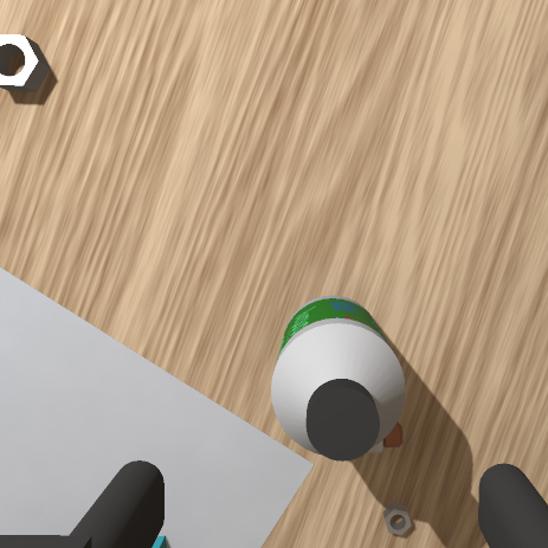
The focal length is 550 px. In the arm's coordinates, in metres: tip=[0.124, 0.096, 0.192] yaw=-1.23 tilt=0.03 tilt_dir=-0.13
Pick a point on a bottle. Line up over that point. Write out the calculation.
Bottle: pixel (336, 380)
Where the gripper would land: (318, 371)
Error right in the image: about 0.008 m
Error up in the image: about 0.000 m
Image right, in the arm's axes = (cos(yaw), sin(yaw)) = (cos(-1.23), sin(-1.23)) = (0.334, -0.942)
Image up, in the arm's axes = (-sin(yaw), cos(yaw)) = (0.942, 0.334)
Move = error right * image right + error up * image up = 0.008 * (0.334, -0.942) + 0.000 * (0.942, 0.334) = (0.003, -0.008) m
Target = tip + move = (0.124, 0.096) + (0.003, -0.008) = (0.127, 0.088) m
Length of the move = sqrt(0.003^2 + (-0.008)^2) = 0.009 m
Lined up before the move (within 0.02 m)? 0.009 < 0.02, so yes
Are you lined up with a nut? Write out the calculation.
Nut: pixel (399, 526)
Where the gripper would land: (318, 371)
Error right in the image: about 0.056 m
Error up in the image: about -0.136 m
Image right, in the arm's axes = (cos(yaw), sin(yaw)) = (cos(-1.23), sin(-1.23)) = (0.334, -0.942)
Image up, in the arm's axes = (-sin(yaw), cos(yaw)) = (0.942, 0.334)
Move = error right * image right + error up * image up = 0.056 * (0.334, -0.942) + (-0.136) * (0.942, 0.334) = (-0.109, -0.098) m
Target = tip + move = (0.124, 0.096) + (-0.109, -0.098) = (0.015, -0.002) m
Length of the move = sqrt((-0.109)^2 + (-0.098)^2) = 0.147 m
Lined up (within 0.02 m)? 0.147 >= 0.02, so no
